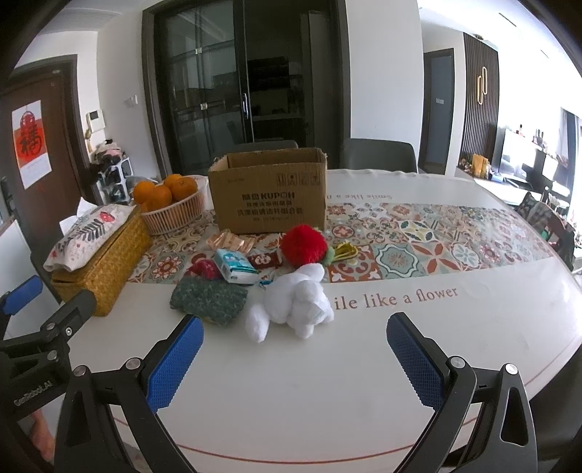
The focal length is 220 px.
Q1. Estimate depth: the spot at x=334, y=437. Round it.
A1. 17 cm

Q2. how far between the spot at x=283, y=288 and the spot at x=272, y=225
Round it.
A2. 20 cm

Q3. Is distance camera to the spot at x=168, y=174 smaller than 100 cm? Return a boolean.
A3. false

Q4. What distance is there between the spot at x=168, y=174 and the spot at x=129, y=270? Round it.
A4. 161 cm

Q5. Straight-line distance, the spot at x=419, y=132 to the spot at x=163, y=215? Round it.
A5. 179 cm

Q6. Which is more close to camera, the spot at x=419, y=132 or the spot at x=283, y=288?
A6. the spot at x=283, y=288

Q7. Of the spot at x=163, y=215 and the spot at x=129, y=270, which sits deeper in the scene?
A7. the spot at x=163, y=215

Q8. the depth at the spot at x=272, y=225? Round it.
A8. 46 cm

